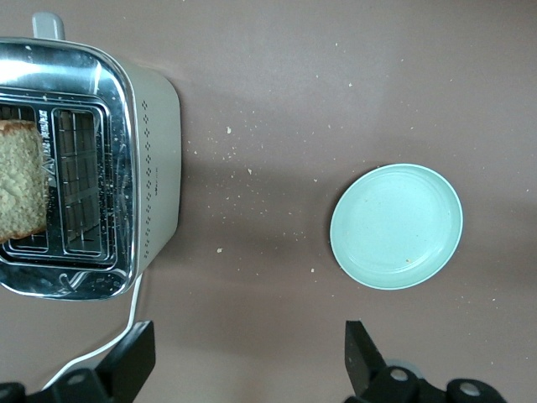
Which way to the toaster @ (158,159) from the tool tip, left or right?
left
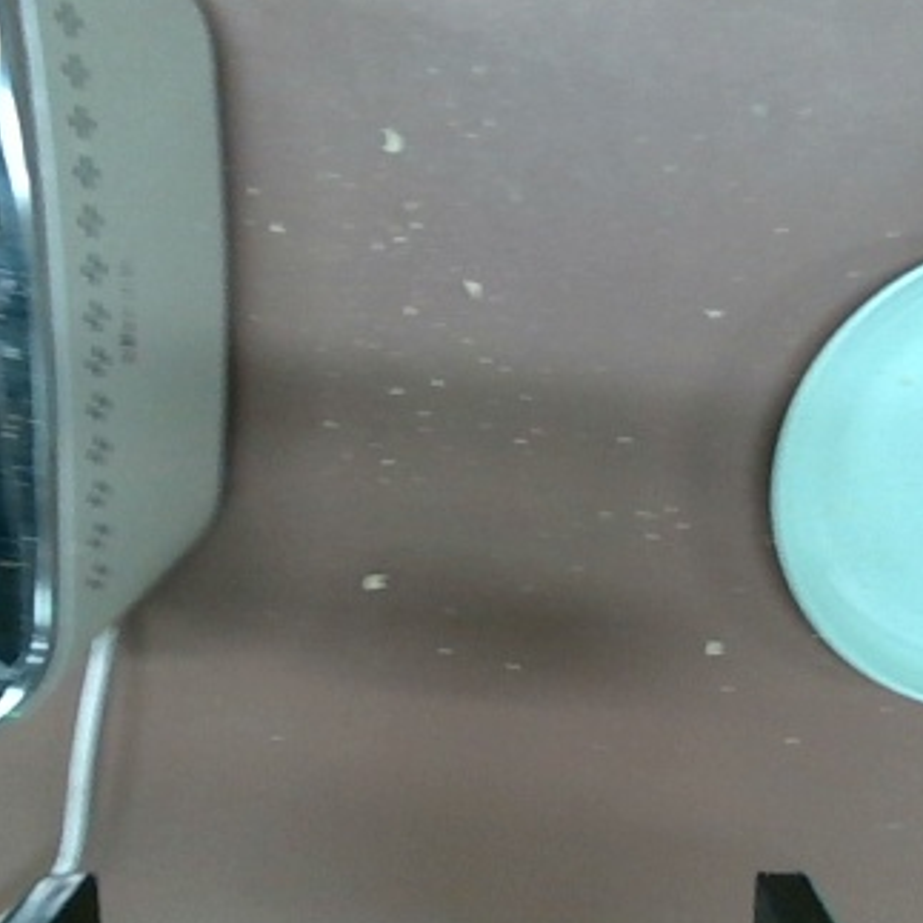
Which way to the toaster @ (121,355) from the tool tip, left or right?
left
